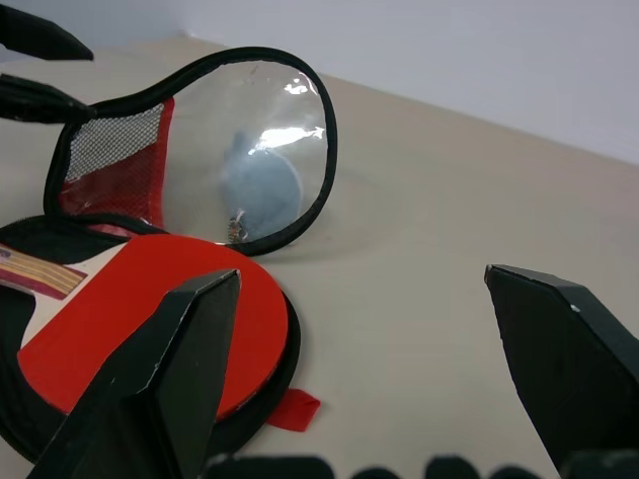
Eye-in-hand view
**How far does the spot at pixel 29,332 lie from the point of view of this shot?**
0.228 metres

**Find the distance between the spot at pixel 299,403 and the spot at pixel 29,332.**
0.161 metres

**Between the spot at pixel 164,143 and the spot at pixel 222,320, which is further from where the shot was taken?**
The spot at pixel 164,143

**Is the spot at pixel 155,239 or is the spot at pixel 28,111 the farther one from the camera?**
The spot at pixel 155,239

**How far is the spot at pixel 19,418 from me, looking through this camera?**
0.196 metres

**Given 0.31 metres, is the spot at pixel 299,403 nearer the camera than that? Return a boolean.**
True

